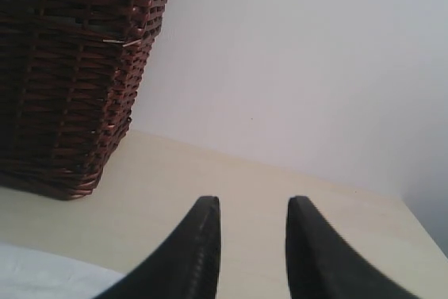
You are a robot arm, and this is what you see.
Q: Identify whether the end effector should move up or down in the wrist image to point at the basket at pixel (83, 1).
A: Up
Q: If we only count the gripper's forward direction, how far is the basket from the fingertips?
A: About 300 mm
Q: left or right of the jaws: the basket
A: Left
